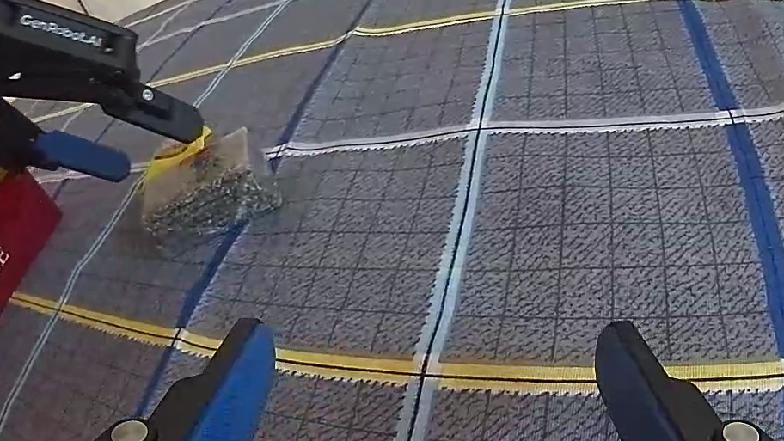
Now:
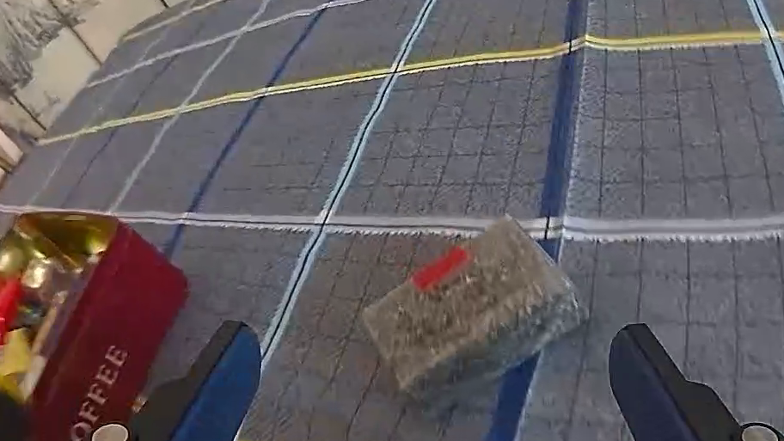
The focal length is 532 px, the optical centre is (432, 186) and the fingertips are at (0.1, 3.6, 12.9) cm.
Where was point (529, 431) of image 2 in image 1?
[224, 272]
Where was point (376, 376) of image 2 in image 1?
[149, 250]
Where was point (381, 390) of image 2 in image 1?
[149, 257]
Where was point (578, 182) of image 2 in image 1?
[308, 120]
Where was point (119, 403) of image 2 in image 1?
out of view
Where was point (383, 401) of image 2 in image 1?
[149, 263]
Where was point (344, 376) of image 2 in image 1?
[133, 253]
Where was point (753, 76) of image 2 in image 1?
[471, 42]
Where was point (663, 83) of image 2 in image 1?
[398, 54]
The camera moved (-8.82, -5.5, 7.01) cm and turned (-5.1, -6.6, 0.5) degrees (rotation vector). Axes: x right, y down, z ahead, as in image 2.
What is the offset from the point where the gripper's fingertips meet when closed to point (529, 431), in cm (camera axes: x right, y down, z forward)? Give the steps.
In image 1: (224, 272)
Lens distortion: too large to triangulate
Estimated depth ≈ 14.3 cm
Right of the camera ≈ 2.9 cm
Down from the camera ≈ 7.2 cm
Offset = (right, down, depth) − fingertips = (2.9, 7.2, 14.3) − (0.1, 3.6, 12.9) = (2.8, 3.6, 1.4) cm
Between the fingers? no
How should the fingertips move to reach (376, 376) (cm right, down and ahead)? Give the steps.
In image 1: (149, 250)
Lens distortion: noticeable, but triangulation still works here
Corrected for the turn = (149, 250) rotated by (5.1, 6.6, -0.5) degrees = (225, 202)
Parallax in y = 202 − 376 = -174 px
Pixels from centre = 202 − 186 = 16 px
Depth = (focal length × move down − pixels from centre × move ahead) / parallax = (532 × (-5.5) − 16 × 7.01) / (-174) = (-2926 − 112.16) / (-174) = -3038.16 / (-174) = 17.5 cm
Right of the camera ≈ -1.9 cm
Down from the camera ≈ 6.6 cm
Offset = (right, down, depth) − fingertips = (-1.9, 6.6, 17.5) − (0.1, 3.6, 12.9) = (-2.0, 3.0, 4.6) cm
Between the fingers? no
